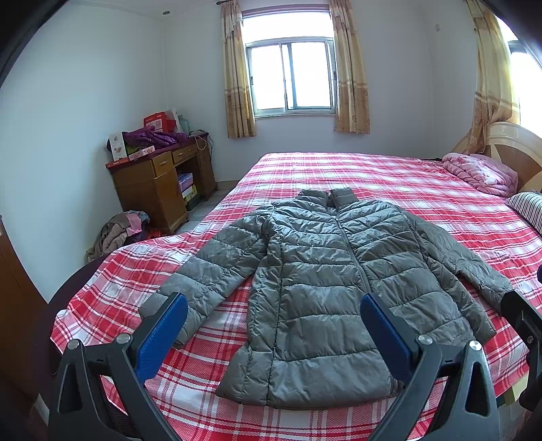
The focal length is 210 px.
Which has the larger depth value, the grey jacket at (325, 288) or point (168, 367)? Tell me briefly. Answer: The grey jacket at (325, 288), I'd say.
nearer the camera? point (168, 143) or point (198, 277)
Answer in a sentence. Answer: That's point (198, 277).
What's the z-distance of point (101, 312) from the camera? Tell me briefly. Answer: 0.343 meters or so.
